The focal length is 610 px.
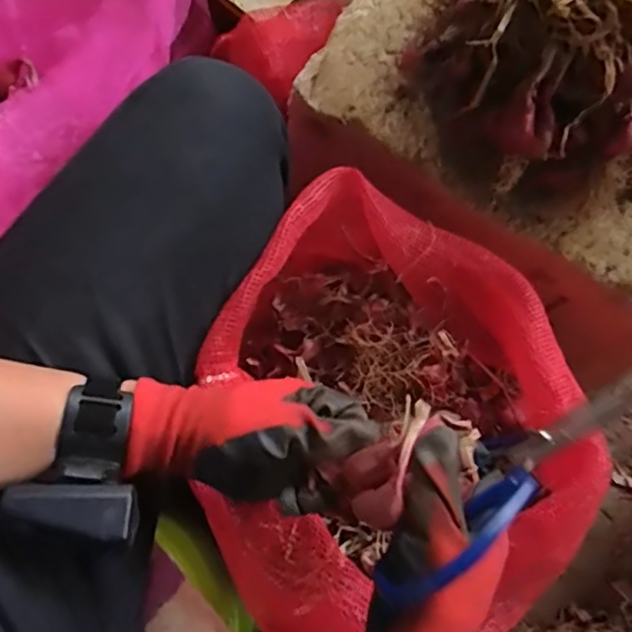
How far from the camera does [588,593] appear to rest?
2.452ft

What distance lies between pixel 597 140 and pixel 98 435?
0.430m

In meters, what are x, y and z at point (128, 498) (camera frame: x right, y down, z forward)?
(-0.103, 0.100, 0.337)

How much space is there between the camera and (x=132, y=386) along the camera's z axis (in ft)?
1.203

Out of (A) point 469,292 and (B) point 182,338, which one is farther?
(A) point 469,292

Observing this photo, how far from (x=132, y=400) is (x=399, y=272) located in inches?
9.96

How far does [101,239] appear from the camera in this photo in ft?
1.260

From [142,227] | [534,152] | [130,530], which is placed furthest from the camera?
[534,152]

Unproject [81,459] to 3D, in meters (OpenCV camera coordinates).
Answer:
(-0.133, 0.081, 0.347)

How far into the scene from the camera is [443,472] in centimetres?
32.2

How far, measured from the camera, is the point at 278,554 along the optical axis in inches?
20.81

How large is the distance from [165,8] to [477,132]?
0.281 meters

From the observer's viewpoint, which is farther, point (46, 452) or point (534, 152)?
point (534, 152)

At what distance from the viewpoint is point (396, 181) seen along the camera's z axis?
573 millimetres

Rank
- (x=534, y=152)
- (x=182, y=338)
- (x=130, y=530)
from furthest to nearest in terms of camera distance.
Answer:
1. (x=534, y=152)
2. (x=182, y=338)
3. (x=130, y=530)

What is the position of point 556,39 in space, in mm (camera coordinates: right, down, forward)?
(183, -210, 457)

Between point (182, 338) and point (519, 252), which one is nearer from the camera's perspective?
point (182, 338)

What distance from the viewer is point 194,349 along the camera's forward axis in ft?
1.423

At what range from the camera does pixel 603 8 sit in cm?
42.8

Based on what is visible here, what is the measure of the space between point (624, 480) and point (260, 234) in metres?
0.594

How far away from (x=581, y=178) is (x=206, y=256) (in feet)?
1.033

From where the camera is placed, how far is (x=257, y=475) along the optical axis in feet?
1.240

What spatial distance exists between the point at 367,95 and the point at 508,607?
0.455 meters
